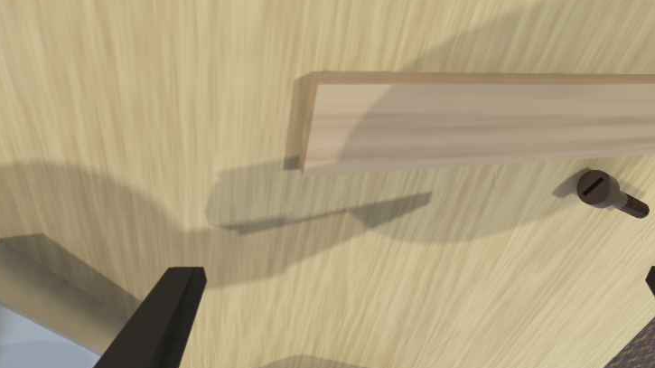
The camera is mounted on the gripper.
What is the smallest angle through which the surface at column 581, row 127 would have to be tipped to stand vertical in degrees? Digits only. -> 90
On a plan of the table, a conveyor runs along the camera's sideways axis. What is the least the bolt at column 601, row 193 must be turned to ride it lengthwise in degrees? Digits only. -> 35
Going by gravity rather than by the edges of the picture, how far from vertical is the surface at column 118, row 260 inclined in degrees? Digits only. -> 90
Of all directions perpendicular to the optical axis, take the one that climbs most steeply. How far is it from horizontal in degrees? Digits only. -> 47
